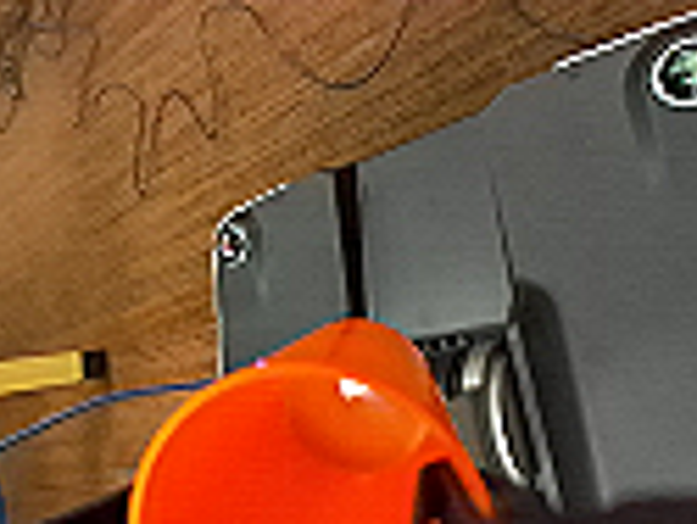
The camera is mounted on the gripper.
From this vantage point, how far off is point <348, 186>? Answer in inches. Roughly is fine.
About 25 inches
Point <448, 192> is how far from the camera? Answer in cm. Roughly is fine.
About 56 centimeters
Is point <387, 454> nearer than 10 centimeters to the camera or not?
No
